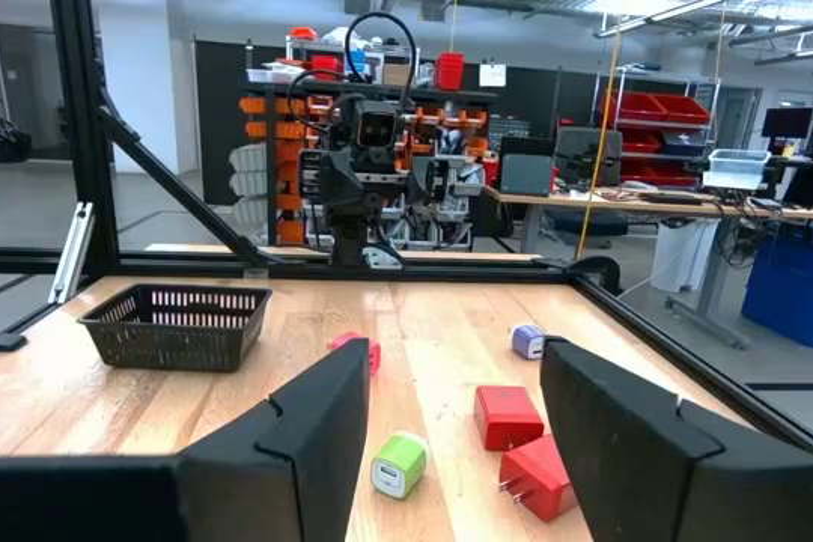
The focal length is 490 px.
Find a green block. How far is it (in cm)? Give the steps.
Position in the image: (396, 464)
Opposite edges: (380, 489), (419, 438)
Span in the image = √((419 − 380)² + (489 − 438)²) = 64 px
Real span ≈ 4.3 cm
Distance from the camera = focal length × real span ÷ span in the image = 490 × 4.3 ÷ 64 = 32.9 cm
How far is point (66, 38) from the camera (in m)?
0.614
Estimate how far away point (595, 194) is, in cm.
249.8
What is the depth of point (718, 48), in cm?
459.2
